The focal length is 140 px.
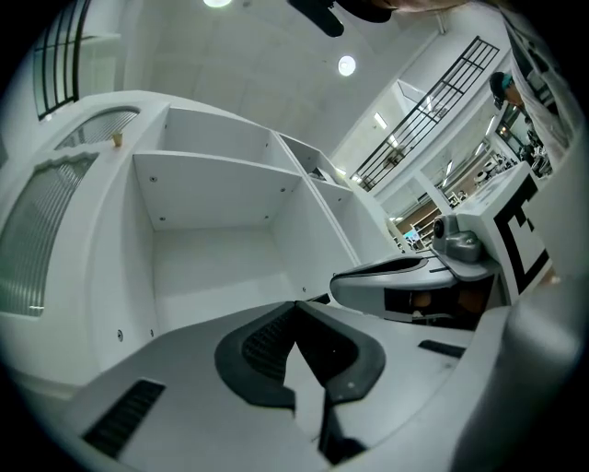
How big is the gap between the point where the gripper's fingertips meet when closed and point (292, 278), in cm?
35.4

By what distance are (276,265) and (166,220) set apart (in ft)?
1.172

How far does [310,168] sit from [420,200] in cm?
468.4

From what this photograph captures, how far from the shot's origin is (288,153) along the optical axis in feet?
1.428

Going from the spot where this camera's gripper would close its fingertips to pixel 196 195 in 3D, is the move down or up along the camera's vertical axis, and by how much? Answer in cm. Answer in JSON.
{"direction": "up", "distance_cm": 14.3}

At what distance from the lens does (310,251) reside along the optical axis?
37.5 centimetres

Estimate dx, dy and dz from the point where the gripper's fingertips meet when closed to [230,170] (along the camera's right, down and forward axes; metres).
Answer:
(-0.148, -0.193, 0.164)

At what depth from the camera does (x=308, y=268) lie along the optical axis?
38.5 cm

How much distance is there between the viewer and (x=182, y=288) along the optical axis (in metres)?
0.281

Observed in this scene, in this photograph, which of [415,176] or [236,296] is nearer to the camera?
[236,296]

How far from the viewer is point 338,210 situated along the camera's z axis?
62.7 centimetres

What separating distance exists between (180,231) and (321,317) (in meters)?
0.445

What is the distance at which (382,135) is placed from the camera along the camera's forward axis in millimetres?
3448

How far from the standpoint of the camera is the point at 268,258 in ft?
1.512

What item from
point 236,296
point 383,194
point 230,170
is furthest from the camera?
point 383,194

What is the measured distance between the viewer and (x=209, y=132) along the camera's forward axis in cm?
40.1

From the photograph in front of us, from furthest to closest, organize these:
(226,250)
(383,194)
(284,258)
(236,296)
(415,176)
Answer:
(383,194)
(415,176)
(284,258)
(226,250)
(236,296)

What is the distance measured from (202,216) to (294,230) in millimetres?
270

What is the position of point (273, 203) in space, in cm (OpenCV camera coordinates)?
(-6.7, -9.7, 43.5)

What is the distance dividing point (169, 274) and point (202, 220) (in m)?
0.171

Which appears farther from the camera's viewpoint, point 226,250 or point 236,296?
point 226,250

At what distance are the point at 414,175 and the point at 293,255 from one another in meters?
4.452

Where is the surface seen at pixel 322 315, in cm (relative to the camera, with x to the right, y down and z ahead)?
(1.8, 5.4, 8.3)

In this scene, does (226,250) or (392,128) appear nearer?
(226,250)

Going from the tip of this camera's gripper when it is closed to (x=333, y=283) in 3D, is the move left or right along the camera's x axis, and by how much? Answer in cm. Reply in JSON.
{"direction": "right", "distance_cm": 3.0}

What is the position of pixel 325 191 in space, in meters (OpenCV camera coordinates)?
(0.112, -0.154, 0.488)

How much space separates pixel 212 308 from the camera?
29.5 cm
